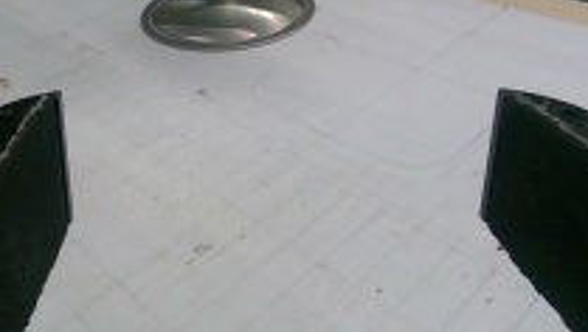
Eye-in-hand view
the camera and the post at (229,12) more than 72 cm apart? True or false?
false
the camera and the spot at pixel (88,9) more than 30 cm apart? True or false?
true
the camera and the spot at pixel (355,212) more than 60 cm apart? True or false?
false
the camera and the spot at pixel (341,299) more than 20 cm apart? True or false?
true
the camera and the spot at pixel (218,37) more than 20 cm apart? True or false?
true
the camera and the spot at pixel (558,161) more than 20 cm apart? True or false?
false
